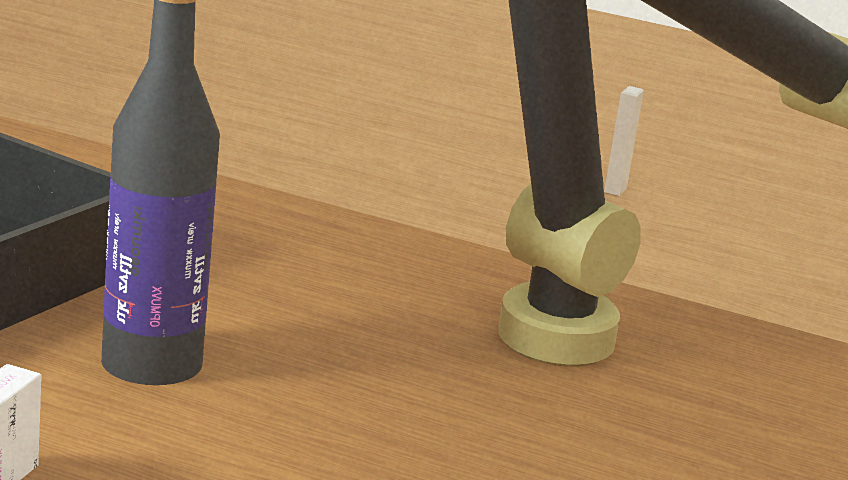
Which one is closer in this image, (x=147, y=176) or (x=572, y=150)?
(x=147, y=176)

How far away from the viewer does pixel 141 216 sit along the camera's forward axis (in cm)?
122.0

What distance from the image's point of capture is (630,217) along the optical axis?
4.465ft

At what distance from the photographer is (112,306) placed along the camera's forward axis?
126.0 cm

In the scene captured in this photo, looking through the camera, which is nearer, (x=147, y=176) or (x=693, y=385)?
(x=147, y=176)

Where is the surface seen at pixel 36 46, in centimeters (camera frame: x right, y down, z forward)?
(-105.6, -52.7, 469.9)

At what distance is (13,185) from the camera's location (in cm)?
150.2

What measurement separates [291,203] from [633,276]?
2.16 metres

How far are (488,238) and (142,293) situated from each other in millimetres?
2591

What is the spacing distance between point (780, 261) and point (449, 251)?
2.45 m

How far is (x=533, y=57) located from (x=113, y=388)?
39.0 centimetres

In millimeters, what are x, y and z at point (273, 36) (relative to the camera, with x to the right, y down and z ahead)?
(-441, -596, 5051)

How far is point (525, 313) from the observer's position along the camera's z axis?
1381mm

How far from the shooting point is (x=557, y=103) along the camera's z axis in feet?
4.18

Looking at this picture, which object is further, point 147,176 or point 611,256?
point 611,256

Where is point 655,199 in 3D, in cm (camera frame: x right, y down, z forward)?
(55.9, -9.8, 416.3)

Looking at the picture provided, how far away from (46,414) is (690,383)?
1.662ft

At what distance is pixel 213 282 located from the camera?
1449 millimetres

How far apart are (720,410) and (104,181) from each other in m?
0.54

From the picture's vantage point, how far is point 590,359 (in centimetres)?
138.1

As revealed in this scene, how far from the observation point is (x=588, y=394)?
1340 mm
